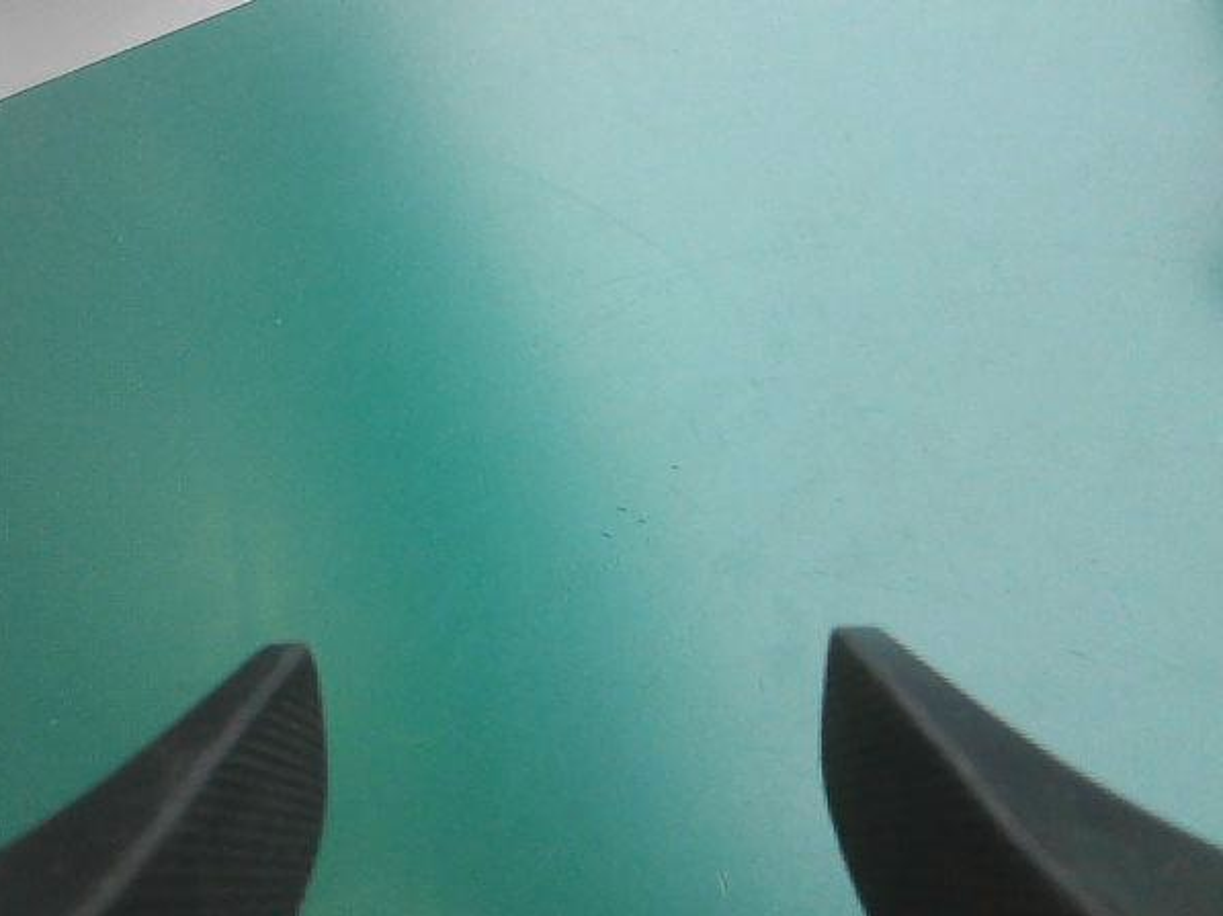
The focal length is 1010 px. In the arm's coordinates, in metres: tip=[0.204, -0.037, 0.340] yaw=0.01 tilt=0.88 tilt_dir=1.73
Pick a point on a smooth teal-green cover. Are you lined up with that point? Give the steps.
Smooth teal-green cover: pixel (568, 308)
Going straight down, the gripper lands at: (710, 900)
Gap right in the picture ≈ -0.042 m
Gap up in the picture ≈ 0.260 m
Picture right, in the arm's axes = (cos(yaw), sin(yaw)) = (cos(0.01), sin(0.01)) = (1.000, 0.010)
Picture up, in the arm's axes = (-sin(yaw), cos(yaw)) = (-0.010, 1.000)
Move = gap right × picture right + gap up × picture up = -0.042 × (1.000, 0.010) + 0.260 × (-0.010, 1.000) = (-0.045, 0.260) m
New position = tip + move = (0.204, -0.037) + (-0.045, 0.260) = (0.159, 0.223) m
Distance to move = √((-0.045)² + 0.260²) = 0.264 m
Lined up (within 0.02 m)? 0.264 ≥ 0.02, so no
